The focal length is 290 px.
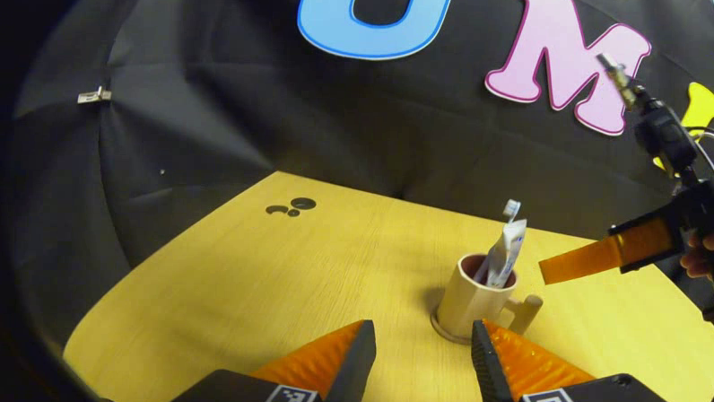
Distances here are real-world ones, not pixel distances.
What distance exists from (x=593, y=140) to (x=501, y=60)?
0.296m

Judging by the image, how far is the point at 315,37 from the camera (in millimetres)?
472

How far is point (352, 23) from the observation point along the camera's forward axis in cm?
44.8

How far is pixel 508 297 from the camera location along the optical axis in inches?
10.94

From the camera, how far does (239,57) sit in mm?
530

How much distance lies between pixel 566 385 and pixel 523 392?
0.058ft

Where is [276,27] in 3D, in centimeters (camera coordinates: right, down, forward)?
(-19.5, -39.8, 48.2)

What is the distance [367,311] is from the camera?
0.353 meters

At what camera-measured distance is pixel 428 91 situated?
1.655ft

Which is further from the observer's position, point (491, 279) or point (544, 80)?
point (544, 80)

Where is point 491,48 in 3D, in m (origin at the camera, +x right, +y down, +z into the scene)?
(0.233, -0.329, 0.424)

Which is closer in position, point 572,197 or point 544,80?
point 544,80

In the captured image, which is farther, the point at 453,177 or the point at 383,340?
the point at 453,177

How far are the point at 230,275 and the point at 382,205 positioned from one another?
38.7 centimetres

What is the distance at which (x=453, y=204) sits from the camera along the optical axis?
0.661m

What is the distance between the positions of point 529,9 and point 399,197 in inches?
22.33

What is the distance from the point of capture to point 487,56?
43.5 cm
